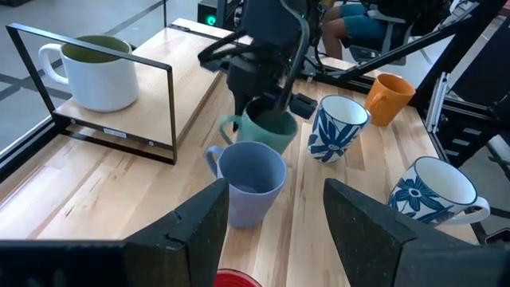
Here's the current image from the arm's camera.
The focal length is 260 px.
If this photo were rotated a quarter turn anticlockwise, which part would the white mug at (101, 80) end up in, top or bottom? bottom
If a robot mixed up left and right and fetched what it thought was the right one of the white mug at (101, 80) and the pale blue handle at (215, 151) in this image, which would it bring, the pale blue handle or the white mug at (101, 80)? the white mug
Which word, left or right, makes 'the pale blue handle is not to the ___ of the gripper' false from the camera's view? left
